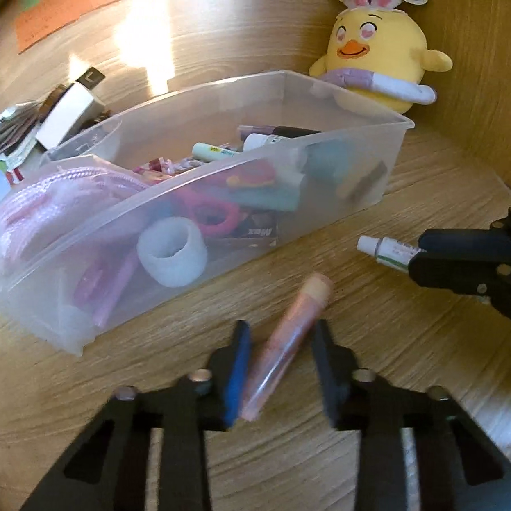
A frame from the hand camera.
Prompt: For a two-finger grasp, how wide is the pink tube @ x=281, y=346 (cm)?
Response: I'd say 1.4 cm.

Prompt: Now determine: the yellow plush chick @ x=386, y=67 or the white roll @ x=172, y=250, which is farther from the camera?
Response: The yellow plush chick is further away.

